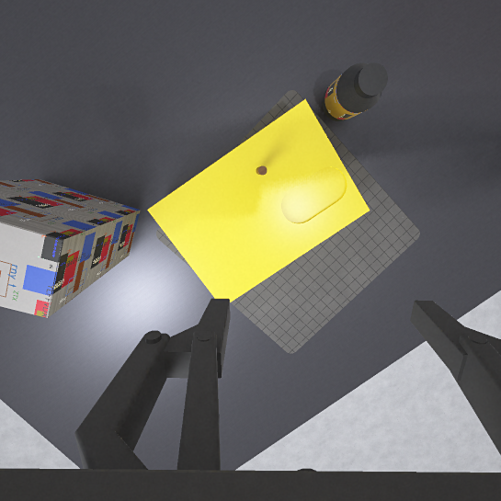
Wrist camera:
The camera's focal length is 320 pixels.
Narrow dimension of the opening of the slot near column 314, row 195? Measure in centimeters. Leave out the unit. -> 4.2
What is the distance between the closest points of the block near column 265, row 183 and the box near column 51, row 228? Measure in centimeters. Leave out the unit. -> 3.1
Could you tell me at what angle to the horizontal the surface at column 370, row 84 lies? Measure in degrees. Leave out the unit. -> 0
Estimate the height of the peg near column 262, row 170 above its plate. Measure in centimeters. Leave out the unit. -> 3.9
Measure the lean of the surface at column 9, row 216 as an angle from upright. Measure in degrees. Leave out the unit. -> 0
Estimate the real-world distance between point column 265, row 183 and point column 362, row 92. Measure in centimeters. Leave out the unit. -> 13.4
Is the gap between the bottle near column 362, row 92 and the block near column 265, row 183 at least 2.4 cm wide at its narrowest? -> yes
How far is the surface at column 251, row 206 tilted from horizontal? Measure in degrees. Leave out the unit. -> 0
